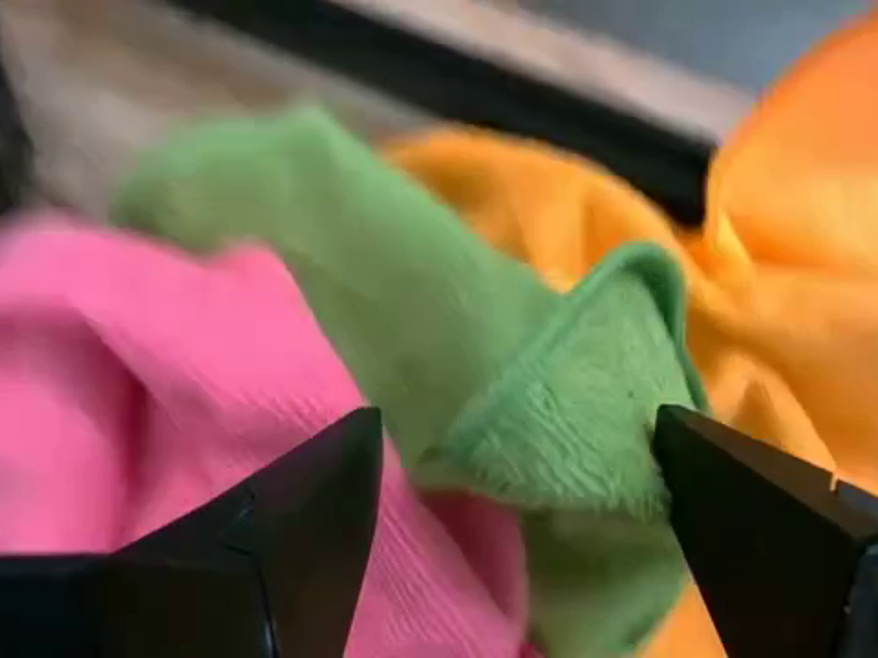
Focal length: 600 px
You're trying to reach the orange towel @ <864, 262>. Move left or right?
right
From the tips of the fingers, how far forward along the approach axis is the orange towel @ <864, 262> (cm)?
4.2 cm
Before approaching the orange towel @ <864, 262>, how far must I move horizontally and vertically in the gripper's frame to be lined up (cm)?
right 8.6 cm; up 2.2 cm
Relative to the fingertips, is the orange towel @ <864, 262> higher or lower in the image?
higher
